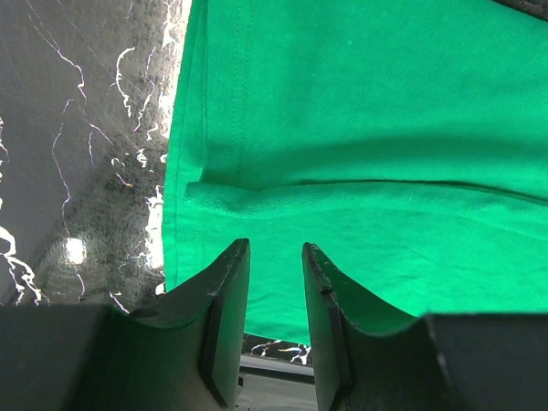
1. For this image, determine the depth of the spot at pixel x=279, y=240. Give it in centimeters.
About 26.5 cm.
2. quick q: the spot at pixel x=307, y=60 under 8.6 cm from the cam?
no
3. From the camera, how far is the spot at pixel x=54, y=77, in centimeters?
19.4 cm, roughly.
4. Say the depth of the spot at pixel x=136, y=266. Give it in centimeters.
Close to 29.4 cm.
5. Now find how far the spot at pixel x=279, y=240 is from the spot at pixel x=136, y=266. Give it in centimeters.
Straight line: 12.3 cm.
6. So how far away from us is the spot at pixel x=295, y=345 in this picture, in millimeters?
366 mm.
